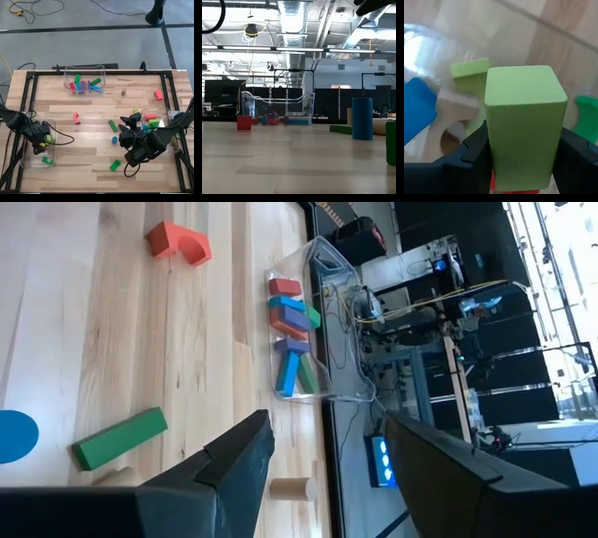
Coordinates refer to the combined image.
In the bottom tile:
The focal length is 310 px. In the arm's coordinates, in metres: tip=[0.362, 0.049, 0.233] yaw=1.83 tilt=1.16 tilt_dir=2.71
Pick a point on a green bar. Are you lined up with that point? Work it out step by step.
Green bar: pixel (120, 438)
Spot straight below the gripper: (64, 465)
Gap right in the picture ≈ 0.030 m
Gap up in the picture ≈ 0.024 m
Picture right, in the arm's axes = (cos(yaw), sin(yaw)) = (cos(1.83), sin(1.83)) = (-0.256, 0.967)
Picture up, in the arm's axes = (-sin(yaw), cos(yaw)) = (-0.967, -0.256)
Move = gap right × picture right + gap up × picture up = 0.030 × (-0.256, 0.967) + 0.024 × (-0.967, -0.256) = (-0.031, 0.023) m
New position = tip + move = (0.362, 0.049) + (-0.031, 0.023) = (0.331, 0.072) m
Distance to move = √((-0.031)² + 0.023²) = 0.039 m
Lined up (within 0.02 m)? 0.039 ≥ 0.02, so no
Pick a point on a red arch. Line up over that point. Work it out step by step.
Red arch: pixel (179, 242)
Spot straight below the gripper: (64, 465)
Gap right in the picture ≈ 0.034 m
Gap up in the picture ≈ 0.246 m
Picture right, in the arm's axes = (cos(yaw), sin(yaw)) = (cos(1.83), sin(1.83)) = (-0.256, 0.967)
Picture up, in the arm's axes = (-sin(yaw), cos(yaw)) = (-0.967, -0.256)
Move = gap right × picture right + gap up × picture up = 0.034 × (-0.256, 0.967) + 0.246 × (-0.967, -0.256) = (-0.247, -0.030) m
New position = tip + move = (0.362, 0.049) + (-0.247, -0.030) = (0.115, 0.019) m
Distance to move = √((-0.247)² + (-0.030)²) = 0.249 m
Lined up before the move (within 0.02 m)? 0.249 ≥ 0.02, so no
